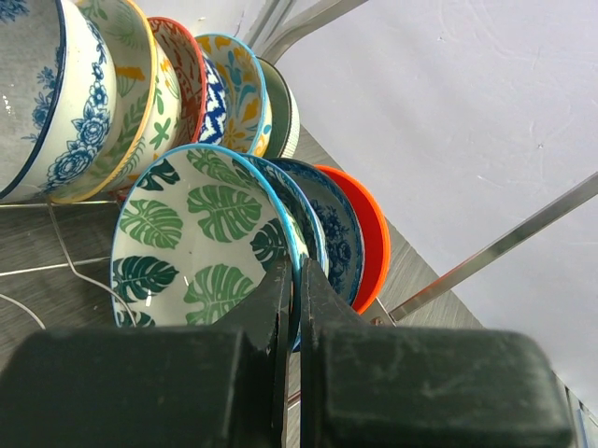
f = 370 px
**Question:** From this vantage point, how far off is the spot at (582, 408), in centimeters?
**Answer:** 57 cm

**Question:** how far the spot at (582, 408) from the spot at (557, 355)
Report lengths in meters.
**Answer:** 0.09 m

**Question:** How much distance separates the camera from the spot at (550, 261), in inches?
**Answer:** 21 in

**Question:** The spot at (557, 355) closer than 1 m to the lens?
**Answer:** Yep

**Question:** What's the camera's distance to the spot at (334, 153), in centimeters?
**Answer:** 64 cm

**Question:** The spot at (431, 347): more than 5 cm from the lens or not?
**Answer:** Nope

